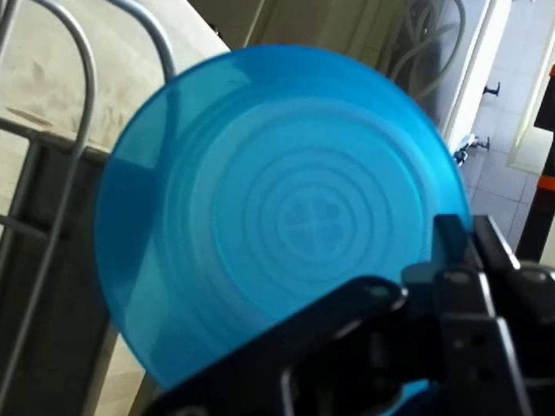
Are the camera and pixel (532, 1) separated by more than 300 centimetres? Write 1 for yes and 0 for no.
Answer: 0
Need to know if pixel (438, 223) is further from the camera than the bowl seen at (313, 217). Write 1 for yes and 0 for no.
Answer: 0
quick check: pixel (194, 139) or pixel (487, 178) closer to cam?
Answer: pixel (194, 139)
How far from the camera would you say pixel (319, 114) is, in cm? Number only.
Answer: 18.2
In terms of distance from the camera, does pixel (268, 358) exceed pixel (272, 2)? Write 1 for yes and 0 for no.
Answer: 0
